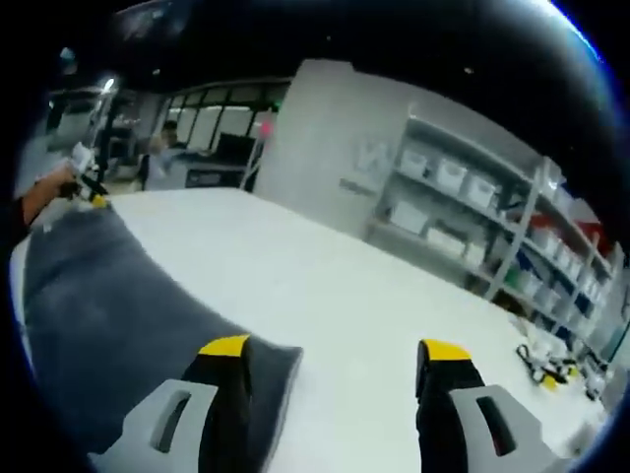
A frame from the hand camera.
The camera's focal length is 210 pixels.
Seen from the camera, the surface at (430,261) lies at a depth of 231 centimeters.
Of the pair the surface at (365,362) and the surface at (458,163), the one farther out is the surface at (458,163).
Along the camera's viewing axis, the surface at (507,237) is 194 centimeters out.
The surface at (306,96) is more remote from the camera than the surface at (279,238) by 161 centimeters.
